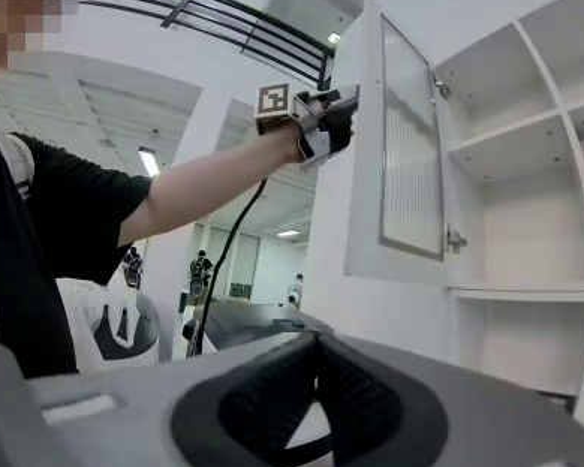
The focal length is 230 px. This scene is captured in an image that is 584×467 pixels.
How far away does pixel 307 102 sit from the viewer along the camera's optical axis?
0.336m

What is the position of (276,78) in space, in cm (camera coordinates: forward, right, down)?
(158.2, -14.9, -123.0)

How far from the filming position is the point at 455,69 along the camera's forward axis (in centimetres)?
47.0

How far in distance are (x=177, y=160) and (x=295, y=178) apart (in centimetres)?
199.5

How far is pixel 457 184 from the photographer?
45.6cm

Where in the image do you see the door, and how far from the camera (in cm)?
(406, 139), 38.2 cm

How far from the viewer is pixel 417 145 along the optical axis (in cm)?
39.7

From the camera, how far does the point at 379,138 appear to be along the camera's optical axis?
1.130 ft

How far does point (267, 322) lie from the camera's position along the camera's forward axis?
2.525 ft

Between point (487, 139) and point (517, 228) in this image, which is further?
point (517, 228)

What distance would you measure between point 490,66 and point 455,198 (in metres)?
0.436

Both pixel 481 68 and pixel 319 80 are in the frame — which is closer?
pixel 481 68

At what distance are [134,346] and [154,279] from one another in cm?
75.2

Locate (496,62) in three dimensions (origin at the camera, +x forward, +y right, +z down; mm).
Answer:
(380, 560, -479)

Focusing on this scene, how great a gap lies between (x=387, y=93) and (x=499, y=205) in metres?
0.462

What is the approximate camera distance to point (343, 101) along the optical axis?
1.087ft

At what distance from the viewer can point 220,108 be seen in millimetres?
1398

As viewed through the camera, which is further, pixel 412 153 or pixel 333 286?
pixel 333 286
